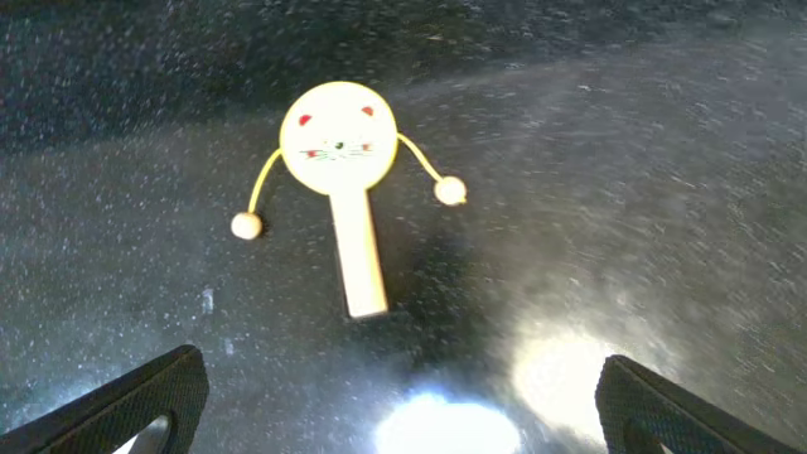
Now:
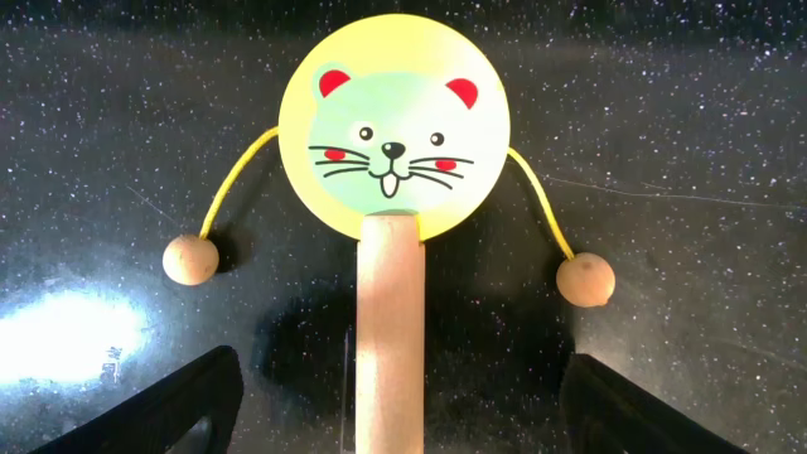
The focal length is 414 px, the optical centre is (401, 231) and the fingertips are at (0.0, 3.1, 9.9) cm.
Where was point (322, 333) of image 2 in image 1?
[322, 253]
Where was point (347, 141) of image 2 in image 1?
[317, 146]
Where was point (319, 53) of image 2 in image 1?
[295, 108]
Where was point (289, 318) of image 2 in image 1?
[302, 249]
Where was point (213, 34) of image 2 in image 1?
[239, 113]
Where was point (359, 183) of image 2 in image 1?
[326, 164]
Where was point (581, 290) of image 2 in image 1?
[449, 195]
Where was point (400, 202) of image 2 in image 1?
[348, 170]
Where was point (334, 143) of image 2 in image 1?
[311, 148]
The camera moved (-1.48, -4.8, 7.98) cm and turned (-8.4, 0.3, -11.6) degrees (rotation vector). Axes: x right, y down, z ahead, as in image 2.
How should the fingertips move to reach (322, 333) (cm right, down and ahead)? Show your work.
In image 1: (322, 253)
Lens distortion: small
Without the rotation = (322, 253) rotated by (8.4, -0.3, 11.6) degrees = (323, 176)
Disparity in y = 176 - 333 = -157 px
Pixels from centre = 176 - 231 = -55 px
Depth = (focal length * move down - pixels from centre * move ahead) / disparity = (414 * (-4.8) - (-55) * 7.98) / (-157) = (-1987.2 - (-438.9)) / (-157) = -1548.3 / (-157) = 9.9 cm
Right of the camera = (x - centre x) * depth / focal length = (322 - 401) * 9.9 / 414 = -1.9 cm
Down from the camera = (y - centre y) * depth / focal length = (333 - 231) * 9.9 / 414 = 2.4 cm
Offset = (right, down, depth) - fingertips = (-1.9, 2.4, 9.9) - (0.0, 3.1, 9.9) = (-1.9, -0.7, 0.0) cm
Between the fingers? yes
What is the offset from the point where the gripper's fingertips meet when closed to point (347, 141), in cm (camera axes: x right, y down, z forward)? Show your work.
In image 1: (317, 146)
Lens distortion: small
Without the rotation = (317, 146) rotated by (8.4, -0.3, 11.6) degrees = (337, 64)
Disparity in y = 64 - 141 = -77 px
Pixels from centre = 64 - 231 = -167 px
Depth = (focal length * move down - pixels from centre * move ahead) / disparity = (414 * (-4.8) - (-167) * 7.98) / (-77) = (-1987.2 - (-1332.66)) / (-77) = -654.54 / (-77) = 8.5 cm
Right of the camera = (x - centre x) * depth / focal length = (347 - 401) * 8.5 / 414 = -1.1 cm
Down from the camera = (y - centre y) * depth / focal length = (141 - 231) * 8.5 / 414 = -1.8 cm
Offset = (right, down, depth) - fingertips = (-1.1, -1.8, 8.5) - (0.0, 3.1, 9.9) = (-1.1, -4.9, -1.4) cm
Between the fingers? no
